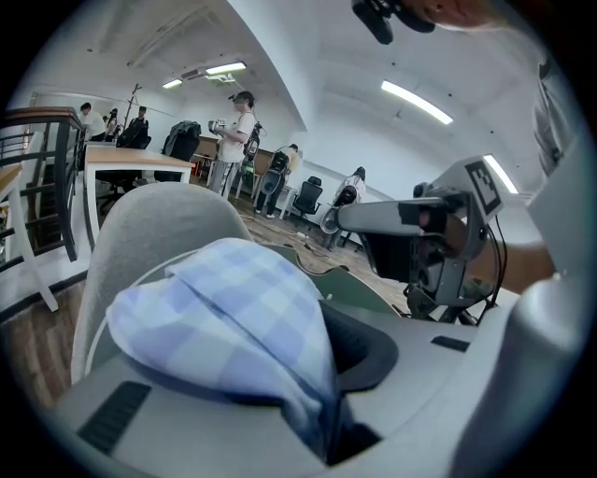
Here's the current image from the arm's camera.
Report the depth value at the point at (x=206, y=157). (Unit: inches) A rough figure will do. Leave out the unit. 125
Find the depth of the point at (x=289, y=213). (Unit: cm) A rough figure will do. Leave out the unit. 315
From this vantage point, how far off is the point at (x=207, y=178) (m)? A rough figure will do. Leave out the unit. 3.19
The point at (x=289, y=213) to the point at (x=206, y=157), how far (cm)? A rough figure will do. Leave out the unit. 290
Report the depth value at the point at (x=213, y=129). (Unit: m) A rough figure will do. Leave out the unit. 1.08
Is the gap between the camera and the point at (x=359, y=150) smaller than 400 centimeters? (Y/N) Y
